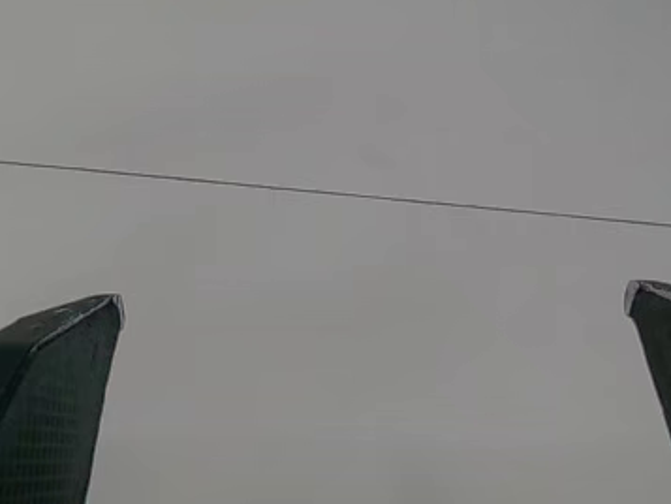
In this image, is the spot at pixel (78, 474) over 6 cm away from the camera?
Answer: Yep
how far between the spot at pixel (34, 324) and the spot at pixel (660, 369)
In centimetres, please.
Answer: 8 cm
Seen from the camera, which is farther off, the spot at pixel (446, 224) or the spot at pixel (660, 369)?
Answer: The spot at pixel (446, 224)
